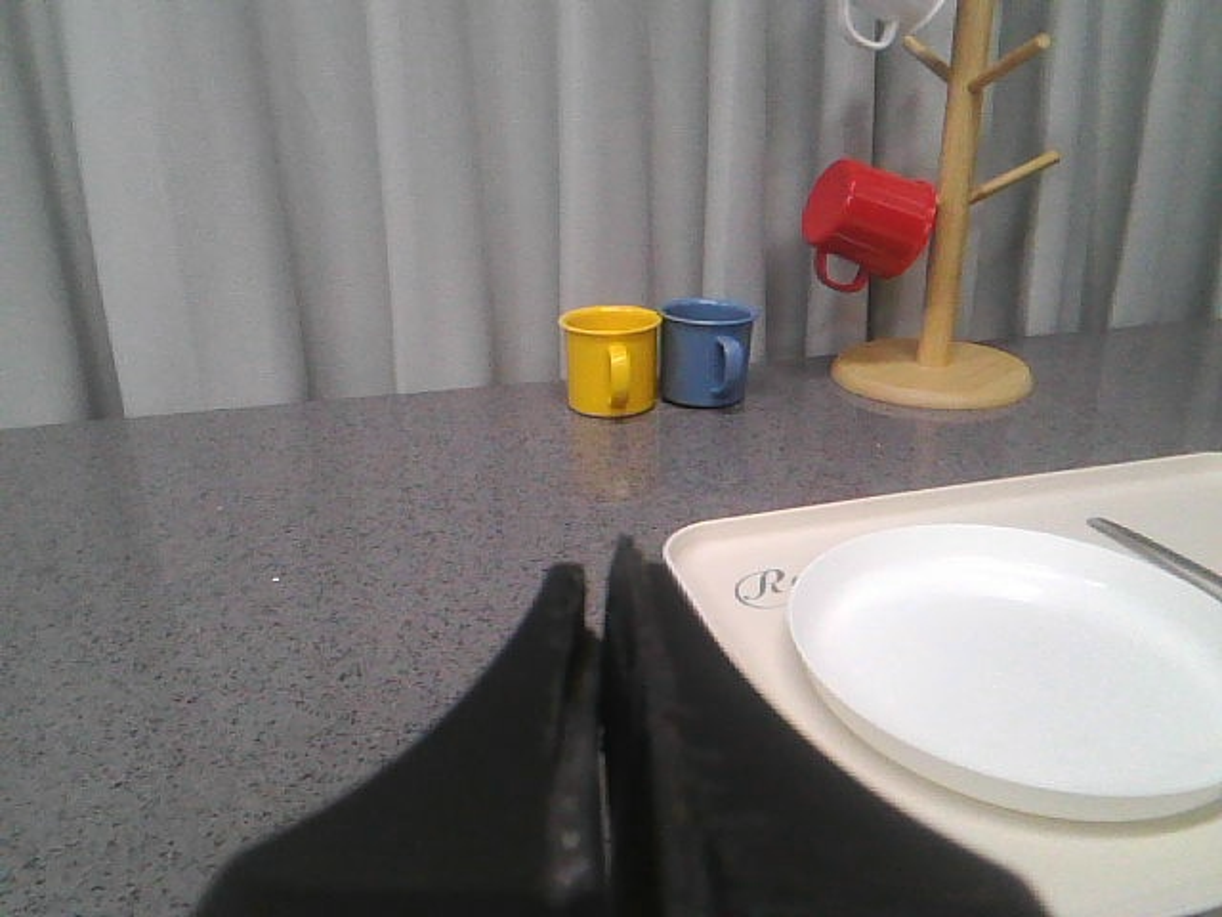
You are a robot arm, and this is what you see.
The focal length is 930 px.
For the blue mug @ (707, 333) versus the round white plate @ (1033, 669) in the camera frame, the vertical direction is up.
Relative to the round white plate @ (1033, 669), the blue mug @ (707, 333) is on the left in the image.
Against the round white plate @ (1033, 669), in depth from the camera, the yellow mug @ (608, 339) is farther.
For the yellow mug @ (608, 339) versus the round white plate @ (1033, 669) in the camera frame, the vertical direction is up.
Horizontal move in the image needed to bring the round white plate @ (1033, 669) to the yellow mug @ (608, 339): left.
